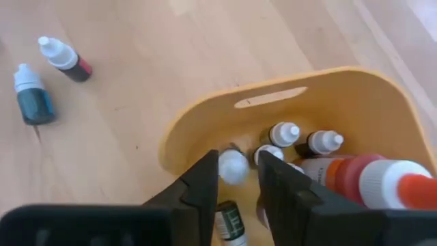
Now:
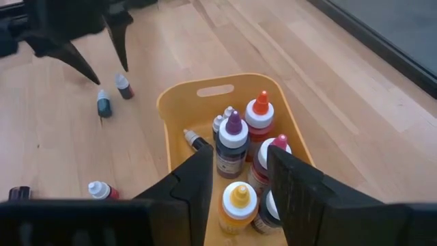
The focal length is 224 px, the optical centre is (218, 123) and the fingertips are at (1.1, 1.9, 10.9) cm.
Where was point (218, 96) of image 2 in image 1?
[273, 102]
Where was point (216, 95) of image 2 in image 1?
[269, 102]
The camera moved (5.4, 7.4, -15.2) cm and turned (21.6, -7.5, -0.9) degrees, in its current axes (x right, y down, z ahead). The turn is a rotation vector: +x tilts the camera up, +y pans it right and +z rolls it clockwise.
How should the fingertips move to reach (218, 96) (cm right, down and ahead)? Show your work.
In image 1: (273, 102)
Lens distortion: small
Corrected for the turn = (273, 102) rotated by (-21.6, 7.5, 0.9) degrees = (308, 191)
Disparity in y = 191 − 96 = 95 px
Pixels from centre = 191 − 123 = 68 px
Depth = (focal length × move down − pixels from centre × move ahead) / disparity = (224 × 7.4 − 68 × (-15.2)) / 95 = (1657.6 − (-1033.6)) / 95 = 2691.2 / 95 = 28.3 cm
Right of the camera = (x − centre x) × depth / focal length = (218 − 218) × 28.3 / 224 = 0.0 cm
Down from the camera = (y − centre y) × depth / focal length = (96 − 123) × 28.3 / 224 = -3.4 cm
Offset = (right, down, depth) − fingertips = (0.0, -3.4, 28.3) − (1.1, 1.9, 10.9) = (-1.1, -5.3, 17.4) cm
Would the fingertips close on that exact spot? no
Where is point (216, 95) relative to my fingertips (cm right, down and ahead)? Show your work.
In image 1: (269, 102)
Lens distortion: small
Corrected for the turn = (269, 102) rotated by (-21.6, 7.5, 0.9) degrees = (304, 190)
Disparity in y = 190 − 95 = 95 px
Pixels from centre = 190 − 123 = 67 px
Depth = (focal length × move down − pixels from centre × move ahead) / disparity = (224 × 7.4 − 67 × (-15.2)) / 95 = (1657.6 − (-1018.4)) / 95 = 2676 / 95 = 28.2 cm
Right of the camera = (x − centre x) × depth / focal length = (216 − 218) × 28.2 / 224 = -0.3 cm
Down from the camera = (y − centre y) × depth / focal length = (95 − 123) × 28.2 / 224 = -3.5 cm
Offset = (right, down, depth) − fingertips = (-0.3, -3.5, 28.2) − (1.1, 1.9, 10.9) = (-1.4, -5.4, 17.3) cm
Would the fingertips close on that exact spot? no
